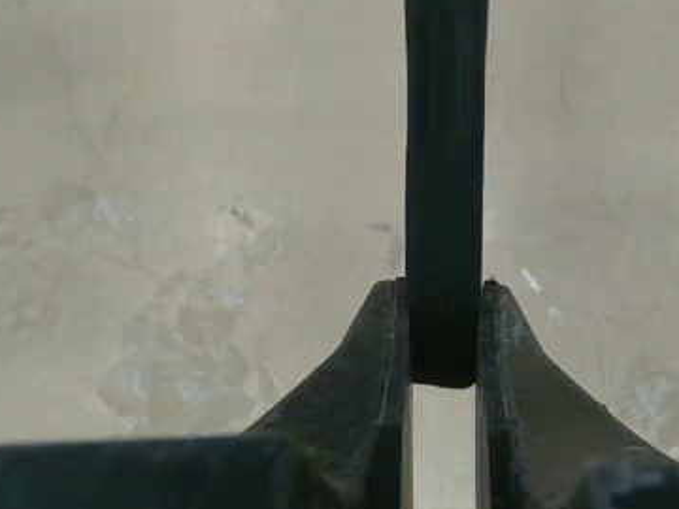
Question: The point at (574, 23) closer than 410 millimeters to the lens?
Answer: yes

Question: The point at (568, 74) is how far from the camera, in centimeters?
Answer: Depth: 27.7 centimeters.

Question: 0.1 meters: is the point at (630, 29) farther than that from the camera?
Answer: yes

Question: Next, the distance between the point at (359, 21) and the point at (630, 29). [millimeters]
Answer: The distance is about 105 millimeters.

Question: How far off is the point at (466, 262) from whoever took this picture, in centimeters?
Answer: 12.3 centimeters or so.

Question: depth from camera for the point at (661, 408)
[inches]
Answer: Close to 10.5 inches.

